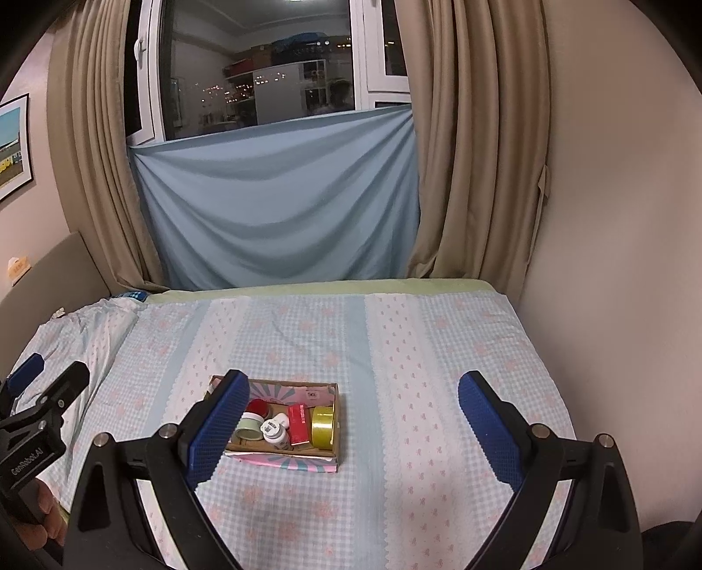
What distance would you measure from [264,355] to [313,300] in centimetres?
27.2

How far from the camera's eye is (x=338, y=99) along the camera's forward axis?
0.806 metres

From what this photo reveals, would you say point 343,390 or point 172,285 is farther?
point 172,285

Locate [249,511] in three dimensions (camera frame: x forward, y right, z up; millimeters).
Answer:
(401, -213, -446)

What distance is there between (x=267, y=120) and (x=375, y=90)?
16.96 inches

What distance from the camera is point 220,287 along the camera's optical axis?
4.213 ft

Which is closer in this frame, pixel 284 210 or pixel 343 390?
pixel 343 390

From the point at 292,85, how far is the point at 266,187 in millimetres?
442

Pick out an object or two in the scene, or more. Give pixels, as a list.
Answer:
- wall (614, 263)

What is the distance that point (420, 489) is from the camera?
441 millimetres

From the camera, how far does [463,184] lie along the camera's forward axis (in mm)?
758

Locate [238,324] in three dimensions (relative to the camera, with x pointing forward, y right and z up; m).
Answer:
(0.860, -0.385, -0.084)

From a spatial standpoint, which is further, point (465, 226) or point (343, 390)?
point (465, 226)

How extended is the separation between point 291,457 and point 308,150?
100.2 cm

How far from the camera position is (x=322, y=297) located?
94.5 centimetres

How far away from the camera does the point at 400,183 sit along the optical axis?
1.000m

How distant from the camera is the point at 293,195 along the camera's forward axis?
1023 mm

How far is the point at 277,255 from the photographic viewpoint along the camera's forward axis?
1.186 metres
